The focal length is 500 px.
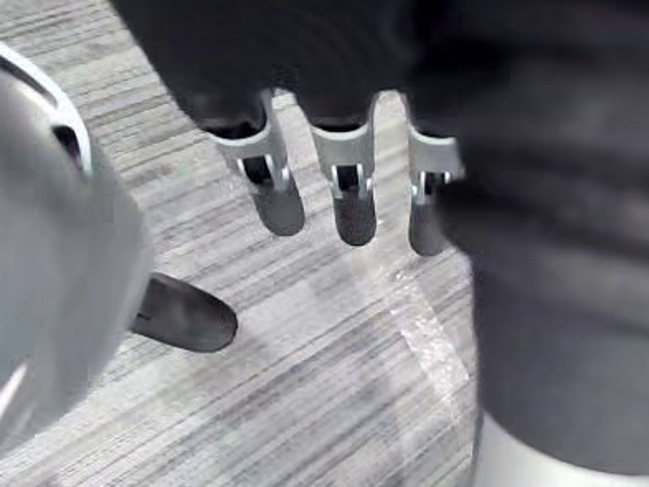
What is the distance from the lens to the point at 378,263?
623 millimetres

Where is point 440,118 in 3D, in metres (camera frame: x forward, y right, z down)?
(0.058, 0.013, -0.014)

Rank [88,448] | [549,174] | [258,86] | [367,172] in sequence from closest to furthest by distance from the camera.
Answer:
[549,174] < [258,86] < [367,172] < [88,448]

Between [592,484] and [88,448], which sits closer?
[592,484]

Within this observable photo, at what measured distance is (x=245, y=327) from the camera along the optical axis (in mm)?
570

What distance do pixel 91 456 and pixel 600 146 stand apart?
576mm

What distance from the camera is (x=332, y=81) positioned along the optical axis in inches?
2.92

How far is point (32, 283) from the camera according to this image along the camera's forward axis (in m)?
0.152

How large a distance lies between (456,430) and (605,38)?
0.635 m

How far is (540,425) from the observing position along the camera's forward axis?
55 millimetres

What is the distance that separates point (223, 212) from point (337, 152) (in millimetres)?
459

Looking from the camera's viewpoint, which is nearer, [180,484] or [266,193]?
[266,193]

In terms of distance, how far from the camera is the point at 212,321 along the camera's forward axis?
1.700 feet

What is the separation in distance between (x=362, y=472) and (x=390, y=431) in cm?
5.8

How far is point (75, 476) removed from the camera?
50.7cm

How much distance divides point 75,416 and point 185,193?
248 mm

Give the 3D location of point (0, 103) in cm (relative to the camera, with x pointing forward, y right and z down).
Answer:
(14.9, -7.9, -3.4)

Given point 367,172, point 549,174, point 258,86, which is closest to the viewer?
point 549,174

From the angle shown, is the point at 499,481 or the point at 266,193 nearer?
the point at 499,481

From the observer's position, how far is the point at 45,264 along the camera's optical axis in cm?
15.7

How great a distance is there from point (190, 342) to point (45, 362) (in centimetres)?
35.1

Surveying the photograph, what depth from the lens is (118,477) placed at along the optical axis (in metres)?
0.514

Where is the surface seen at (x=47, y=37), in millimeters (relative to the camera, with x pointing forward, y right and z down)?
(585, -265, -197)
